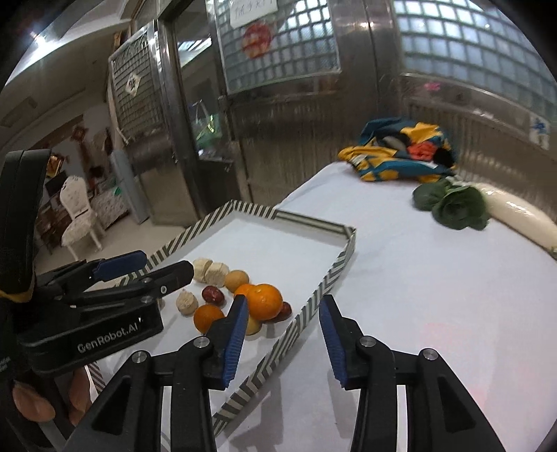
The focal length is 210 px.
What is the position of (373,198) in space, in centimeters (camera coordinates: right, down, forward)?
(18.4, -9.7, 39.2)

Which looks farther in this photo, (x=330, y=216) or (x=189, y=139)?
(x=189, y=139)

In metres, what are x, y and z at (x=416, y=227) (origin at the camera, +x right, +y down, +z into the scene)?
(0.223, -0.031, 0.299)

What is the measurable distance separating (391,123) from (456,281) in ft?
1.603

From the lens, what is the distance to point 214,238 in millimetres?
344

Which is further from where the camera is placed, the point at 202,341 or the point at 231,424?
the point at 231,424

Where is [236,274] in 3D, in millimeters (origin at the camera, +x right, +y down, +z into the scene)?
(-49, 31, 236)

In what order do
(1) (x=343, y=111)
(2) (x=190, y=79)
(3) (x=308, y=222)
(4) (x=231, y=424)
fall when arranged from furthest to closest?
1. (2) (x=190, y=79)
2. (1) (x=343, y=111)
3. (3) (x=308, y=222)
4. (4) (x=231, y=424)

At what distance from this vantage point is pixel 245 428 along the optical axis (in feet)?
0.412

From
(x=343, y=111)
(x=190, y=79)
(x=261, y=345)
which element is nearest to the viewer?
(x=261, y=345)

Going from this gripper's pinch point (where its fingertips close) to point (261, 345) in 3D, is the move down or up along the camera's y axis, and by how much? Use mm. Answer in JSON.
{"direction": "down", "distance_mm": 57}

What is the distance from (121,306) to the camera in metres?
0.080

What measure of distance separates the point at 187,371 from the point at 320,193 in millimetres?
412

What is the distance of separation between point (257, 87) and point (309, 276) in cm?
89.7

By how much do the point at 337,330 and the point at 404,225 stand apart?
29.2 centimetres

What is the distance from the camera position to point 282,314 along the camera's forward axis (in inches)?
7.91

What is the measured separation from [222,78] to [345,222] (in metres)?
1.053

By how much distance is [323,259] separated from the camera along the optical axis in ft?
0.890

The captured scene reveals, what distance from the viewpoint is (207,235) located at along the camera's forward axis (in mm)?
344

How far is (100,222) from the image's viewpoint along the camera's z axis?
89.67 inches

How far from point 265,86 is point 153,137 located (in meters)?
1.375

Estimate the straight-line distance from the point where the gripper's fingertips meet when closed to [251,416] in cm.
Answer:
10.5

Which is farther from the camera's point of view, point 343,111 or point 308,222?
point 343,111

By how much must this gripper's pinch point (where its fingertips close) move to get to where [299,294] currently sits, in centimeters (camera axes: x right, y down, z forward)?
(2.1, 1.6, 10.5)

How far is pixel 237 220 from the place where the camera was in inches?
14.99

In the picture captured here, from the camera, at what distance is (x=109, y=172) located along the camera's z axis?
3376 mm

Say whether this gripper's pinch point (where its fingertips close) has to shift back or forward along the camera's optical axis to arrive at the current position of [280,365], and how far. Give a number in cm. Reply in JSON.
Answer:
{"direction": "forward", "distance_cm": 4.2}
